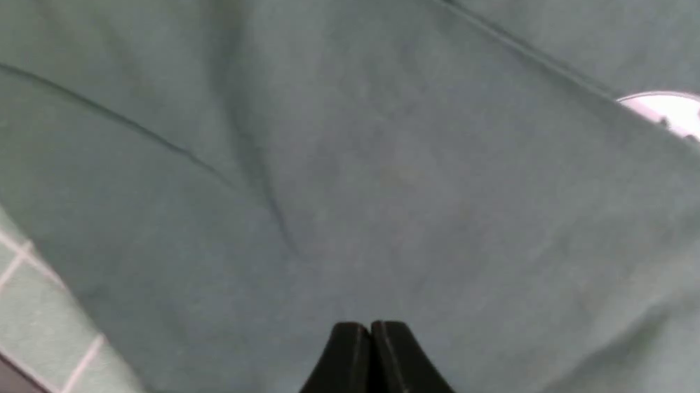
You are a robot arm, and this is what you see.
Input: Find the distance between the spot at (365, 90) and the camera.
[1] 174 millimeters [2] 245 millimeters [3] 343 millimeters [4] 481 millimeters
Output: [2] 245 millimeters
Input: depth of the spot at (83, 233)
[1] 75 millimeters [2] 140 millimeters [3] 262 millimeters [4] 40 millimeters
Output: [3] 262 millimeters
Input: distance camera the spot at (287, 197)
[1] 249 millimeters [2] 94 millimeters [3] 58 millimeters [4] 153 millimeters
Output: [1] 249 millimeters
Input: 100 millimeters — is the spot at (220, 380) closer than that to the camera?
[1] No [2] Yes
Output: [1] No
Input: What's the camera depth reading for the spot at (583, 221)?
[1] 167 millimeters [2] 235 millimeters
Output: [2] 235 millimeters
